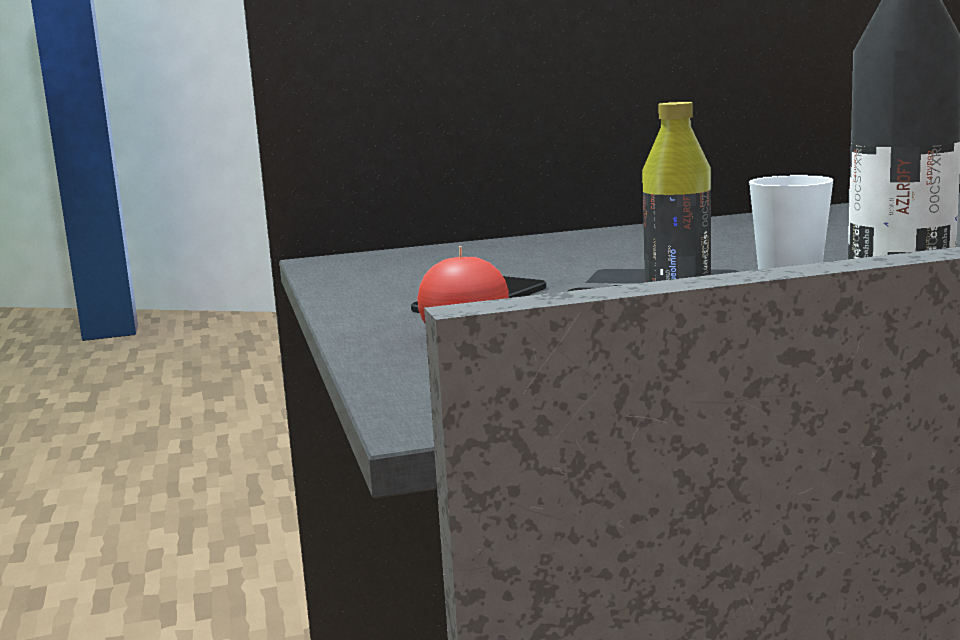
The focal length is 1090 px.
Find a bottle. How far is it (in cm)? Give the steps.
Location: (676, 200)
Endpoints: (643, 192), (710, 191)
Apparent span = sqrt((710 - 643)**2 + (192 - 191)**2) = 67 px
True span ~ 6.0 cm
Depth = focal length * true span / apparent span = 1090 * 6.0 / 67 = 97.6 cm
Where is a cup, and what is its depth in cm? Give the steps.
Location: (790, 219)
Endpoints: (754, 224), (828, 216)
Apparent span = sqrt((828 - 754)**2 + (224 - 216)**2) = 74 px
True span ~ 6.7 cm
Depth = focal length * true span / apparent span = 1090 * 6.7 / 74 = 98.7 cm
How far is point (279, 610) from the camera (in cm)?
201.0
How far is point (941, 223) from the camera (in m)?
0.912
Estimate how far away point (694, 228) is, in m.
0.986
